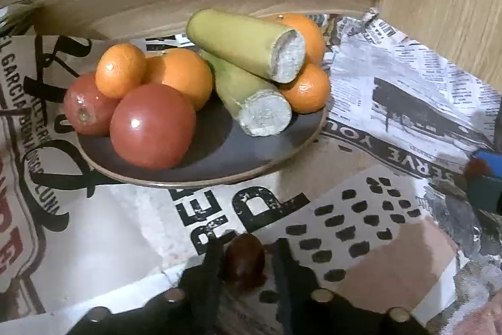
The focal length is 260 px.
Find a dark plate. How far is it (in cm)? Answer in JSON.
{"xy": [216, 158], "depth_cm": 15.3}
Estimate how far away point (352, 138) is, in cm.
18.2
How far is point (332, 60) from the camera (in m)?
0.287
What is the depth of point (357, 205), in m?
0.141
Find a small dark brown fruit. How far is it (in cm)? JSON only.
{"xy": [244, 262], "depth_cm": 11.0}
